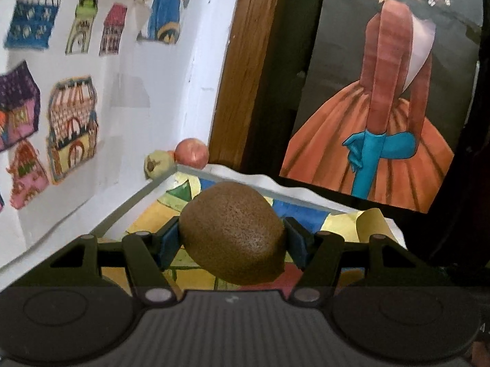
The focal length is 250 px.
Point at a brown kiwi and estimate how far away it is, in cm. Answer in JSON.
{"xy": [231, 232], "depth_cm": 12.0}
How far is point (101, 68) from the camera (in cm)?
24.4
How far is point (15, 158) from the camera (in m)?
0.15
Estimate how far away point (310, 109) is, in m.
0.69
